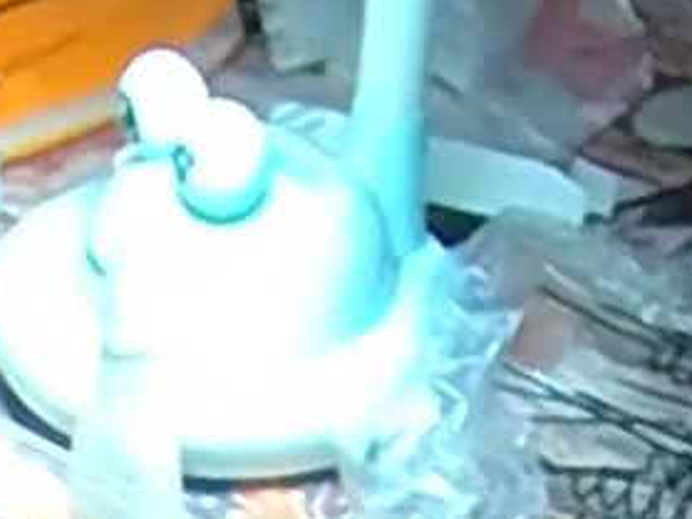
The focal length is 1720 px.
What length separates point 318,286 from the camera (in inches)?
19.73

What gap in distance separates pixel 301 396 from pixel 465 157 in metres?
0.136

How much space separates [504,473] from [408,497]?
0.111 feet

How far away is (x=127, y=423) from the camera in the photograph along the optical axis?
1.442ft

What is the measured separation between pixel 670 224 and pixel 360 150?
142 mm

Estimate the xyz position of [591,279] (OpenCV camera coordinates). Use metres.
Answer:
(0.077, 0.006, 0.546)

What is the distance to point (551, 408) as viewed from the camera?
0.523m

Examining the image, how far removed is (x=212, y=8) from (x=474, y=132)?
14.0cm

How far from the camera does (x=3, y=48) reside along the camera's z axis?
26.51 inches

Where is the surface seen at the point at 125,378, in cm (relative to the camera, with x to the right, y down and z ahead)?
(-5.6, 3.0, 43.8)

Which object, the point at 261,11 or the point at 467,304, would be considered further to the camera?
the point at 261,11

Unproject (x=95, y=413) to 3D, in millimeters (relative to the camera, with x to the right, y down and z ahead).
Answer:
(-65, 40, 440)

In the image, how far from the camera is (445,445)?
43.8 cm

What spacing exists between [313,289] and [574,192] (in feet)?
0.445

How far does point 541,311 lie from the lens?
0.553 meters

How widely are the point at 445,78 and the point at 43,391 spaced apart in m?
0.218

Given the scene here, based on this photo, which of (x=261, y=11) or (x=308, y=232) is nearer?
(x=308, y=232)

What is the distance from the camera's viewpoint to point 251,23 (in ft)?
2.390

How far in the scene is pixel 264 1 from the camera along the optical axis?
0.719 metres

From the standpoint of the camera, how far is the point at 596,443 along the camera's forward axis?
20.07 inches
